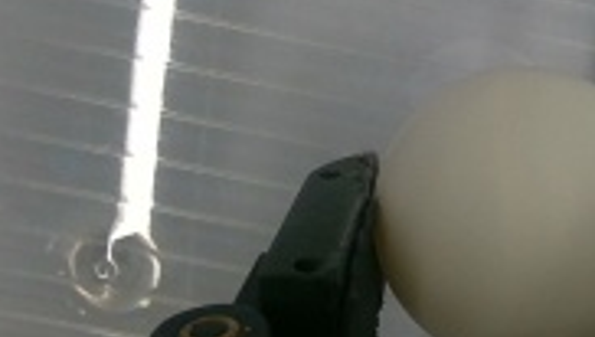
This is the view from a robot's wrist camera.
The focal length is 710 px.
The vector from the cream-white ball at 521,217 to the spot at 354,122 has a length of 8.7 cm.
Of the spot at 142,60 and the cream-white ball at 521,217, the shallower in depth is the cream-white ball at 521,217.
The distance from the camera to the spot at 573,8 is 14.2 cm.
The picture puts the spot at 50,145 at a depth of 17.1 cm.
Depth comparison of the spot at 452,250 and the spot at 354,122: the farther is the spot at 354,122.
The depth at the spot at 70,217 is 17.5 cm.
The distance of the spot at 70,217 from the spot at 452,250 is about 12.0 cm.
